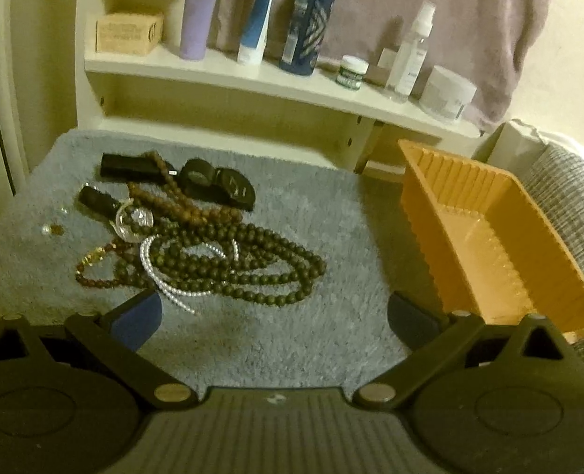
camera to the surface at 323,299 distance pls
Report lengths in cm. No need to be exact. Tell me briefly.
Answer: The depth is 28 cm.
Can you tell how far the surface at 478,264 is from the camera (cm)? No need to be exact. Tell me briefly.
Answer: Looks like 36 cm.
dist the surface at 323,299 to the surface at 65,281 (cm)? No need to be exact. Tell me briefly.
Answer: About 20 cm, straight-line.
